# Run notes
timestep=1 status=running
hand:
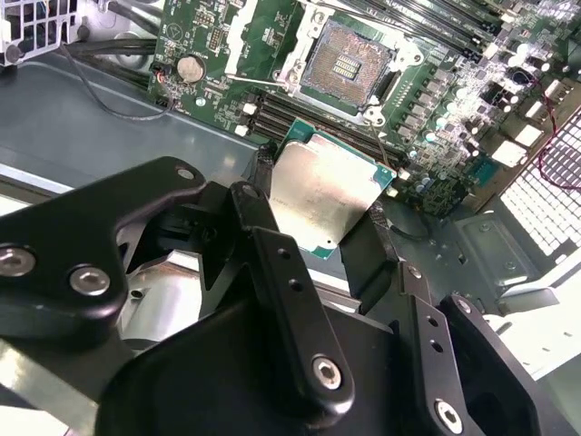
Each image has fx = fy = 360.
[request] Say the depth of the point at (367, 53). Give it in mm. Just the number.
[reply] 274
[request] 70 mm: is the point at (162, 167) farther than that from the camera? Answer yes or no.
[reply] yes
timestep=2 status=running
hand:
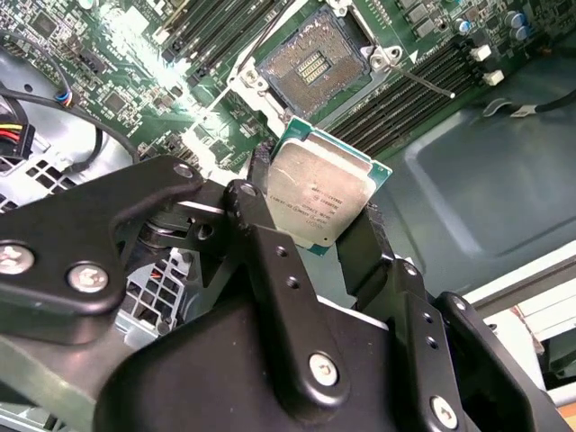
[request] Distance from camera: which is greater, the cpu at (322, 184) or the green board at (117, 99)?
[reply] green board
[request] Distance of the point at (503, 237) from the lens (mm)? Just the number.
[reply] 171
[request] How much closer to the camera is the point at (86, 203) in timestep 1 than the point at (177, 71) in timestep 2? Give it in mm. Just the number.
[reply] 162
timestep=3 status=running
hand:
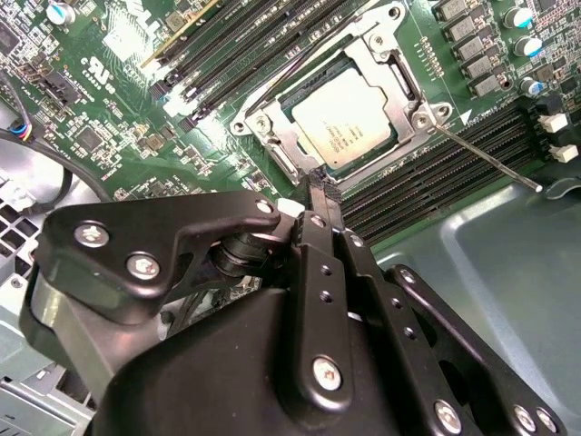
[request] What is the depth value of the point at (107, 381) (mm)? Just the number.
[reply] 60
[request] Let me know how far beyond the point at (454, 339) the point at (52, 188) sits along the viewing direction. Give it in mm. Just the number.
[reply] 134
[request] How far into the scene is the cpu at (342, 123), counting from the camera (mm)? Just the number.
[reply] 187
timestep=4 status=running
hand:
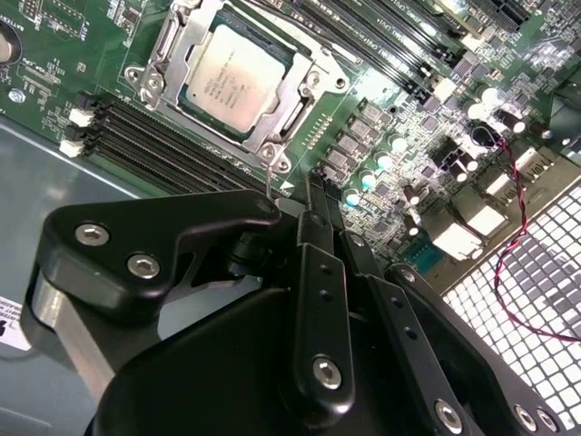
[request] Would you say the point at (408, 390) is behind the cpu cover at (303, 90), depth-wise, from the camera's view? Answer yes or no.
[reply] no
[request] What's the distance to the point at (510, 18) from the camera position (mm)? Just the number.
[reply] 160
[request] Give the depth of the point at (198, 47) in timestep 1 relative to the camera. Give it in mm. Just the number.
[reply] 279
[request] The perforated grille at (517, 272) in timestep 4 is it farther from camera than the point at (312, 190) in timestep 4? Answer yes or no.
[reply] yes
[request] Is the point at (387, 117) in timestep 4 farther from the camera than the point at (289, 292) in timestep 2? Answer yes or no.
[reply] yes
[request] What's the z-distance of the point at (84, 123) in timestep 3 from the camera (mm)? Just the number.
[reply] 198
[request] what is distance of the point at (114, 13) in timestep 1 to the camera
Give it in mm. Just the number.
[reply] 282
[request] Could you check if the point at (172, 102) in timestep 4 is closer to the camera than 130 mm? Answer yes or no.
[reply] no
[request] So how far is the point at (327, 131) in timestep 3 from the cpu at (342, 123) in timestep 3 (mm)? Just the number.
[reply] 9
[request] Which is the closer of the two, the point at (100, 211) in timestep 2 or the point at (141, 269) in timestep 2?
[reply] point at (100, 211) in timestep 2
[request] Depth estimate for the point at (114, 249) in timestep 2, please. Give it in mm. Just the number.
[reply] 69
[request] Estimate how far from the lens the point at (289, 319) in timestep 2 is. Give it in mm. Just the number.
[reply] 69
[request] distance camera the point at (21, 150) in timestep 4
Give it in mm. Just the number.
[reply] 200
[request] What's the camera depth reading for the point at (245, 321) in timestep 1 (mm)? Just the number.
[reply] 75
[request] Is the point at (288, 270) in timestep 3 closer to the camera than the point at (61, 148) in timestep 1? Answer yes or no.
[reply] yes
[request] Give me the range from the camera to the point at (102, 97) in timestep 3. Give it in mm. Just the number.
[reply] 190
